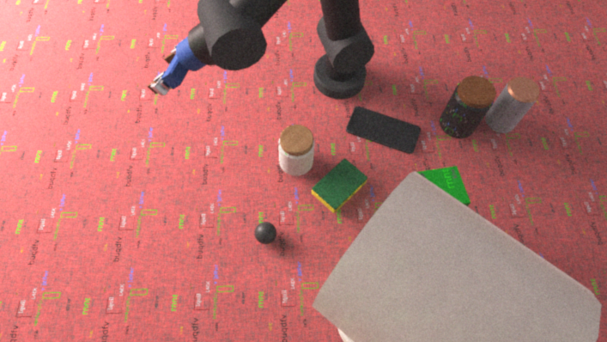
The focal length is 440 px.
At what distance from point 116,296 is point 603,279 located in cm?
91.4

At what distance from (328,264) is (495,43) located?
721mm

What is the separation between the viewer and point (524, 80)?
0.900 m

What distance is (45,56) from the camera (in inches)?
41.32

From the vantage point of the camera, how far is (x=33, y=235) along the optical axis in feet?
2.765

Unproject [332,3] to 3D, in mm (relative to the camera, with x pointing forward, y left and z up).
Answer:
(788, -52, 301)

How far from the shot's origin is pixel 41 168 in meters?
0.910

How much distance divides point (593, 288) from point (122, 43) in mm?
1157

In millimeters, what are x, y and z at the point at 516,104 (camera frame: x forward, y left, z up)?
(891, -432, 136)

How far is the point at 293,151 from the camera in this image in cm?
83.5

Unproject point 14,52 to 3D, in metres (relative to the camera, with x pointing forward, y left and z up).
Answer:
(1.052, 0.702, 0.287)

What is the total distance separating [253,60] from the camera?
73.3 cm

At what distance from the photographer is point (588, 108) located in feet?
3.357

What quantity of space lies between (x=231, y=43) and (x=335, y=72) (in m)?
0.343

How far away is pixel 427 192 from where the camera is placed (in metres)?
0.237

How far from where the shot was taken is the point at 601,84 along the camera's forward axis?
105.8cm
